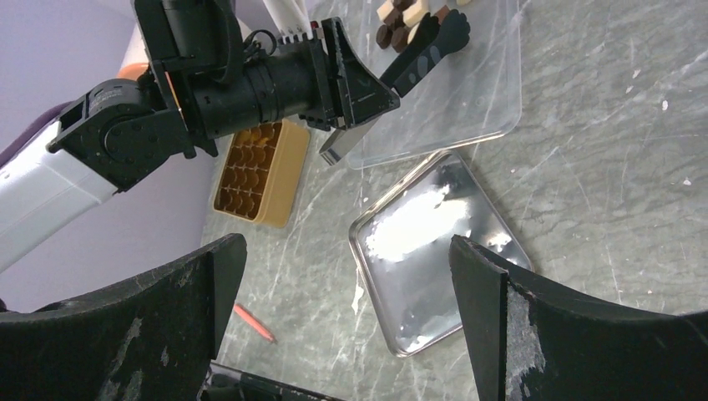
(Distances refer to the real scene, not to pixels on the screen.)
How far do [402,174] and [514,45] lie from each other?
19.5cm

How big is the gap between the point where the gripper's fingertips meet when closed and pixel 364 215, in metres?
0.345

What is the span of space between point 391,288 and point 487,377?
333 mm

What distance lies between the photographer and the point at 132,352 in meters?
0.076

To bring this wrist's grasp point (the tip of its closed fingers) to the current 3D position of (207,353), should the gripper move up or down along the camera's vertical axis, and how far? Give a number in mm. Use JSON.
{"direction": "down", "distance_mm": 30}

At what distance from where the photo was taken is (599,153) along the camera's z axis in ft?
1.042

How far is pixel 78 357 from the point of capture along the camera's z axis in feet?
0.203

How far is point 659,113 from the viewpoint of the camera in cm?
29.4

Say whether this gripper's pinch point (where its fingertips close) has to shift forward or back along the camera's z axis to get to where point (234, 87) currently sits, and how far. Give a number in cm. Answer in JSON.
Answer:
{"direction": "forward", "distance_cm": 14.9}

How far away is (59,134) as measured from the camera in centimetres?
25.6

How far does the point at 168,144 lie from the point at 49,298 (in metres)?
0.587

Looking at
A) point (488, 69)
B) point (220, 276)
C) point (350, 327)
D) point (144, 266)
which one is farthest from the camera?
point (144, 266)

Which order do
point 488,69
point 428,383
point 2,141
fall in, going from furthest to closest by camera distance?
point 2,141, point 488,69, point 428,383

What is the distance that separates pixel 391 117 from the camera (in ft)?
1.660

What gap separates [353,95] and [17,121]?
2.215 feet

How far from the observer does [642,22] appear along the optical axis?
1.049 feet

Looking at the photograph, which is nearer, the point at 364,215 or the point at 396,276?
the point at 396,276

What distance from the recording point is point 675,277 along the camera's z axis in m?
0.263

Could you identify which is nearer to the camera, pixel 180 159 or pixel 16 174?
pixel 16 174

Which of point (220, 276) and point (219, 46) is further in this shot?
point (219, 46)

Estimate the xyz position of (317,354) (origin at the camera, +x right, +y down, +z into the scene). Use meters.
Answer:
(-0.059, 0.212, 0.493)

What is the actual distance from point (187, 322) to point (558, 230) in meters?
0.320

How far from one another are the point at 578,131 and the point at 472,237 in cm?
14.2

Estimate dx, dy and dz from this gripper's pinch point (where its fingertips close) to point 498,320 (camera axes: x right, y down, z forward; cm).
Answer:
(4.3, 1.4, -5.2)

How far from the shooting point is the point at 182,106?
285 mm

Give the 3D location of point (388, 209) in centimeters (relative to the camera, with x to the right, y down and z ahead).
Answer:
(3.6, 1.3, 46.9)

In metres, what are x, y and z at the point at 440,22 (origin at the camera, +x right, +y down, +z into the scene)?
(0.091, -0.201, 0.412)
